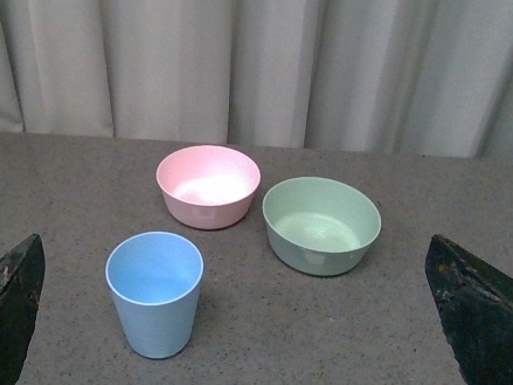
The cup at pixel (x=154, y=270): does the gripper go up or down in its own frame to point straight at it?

down

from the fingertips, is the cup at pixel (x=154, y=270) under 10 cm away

no

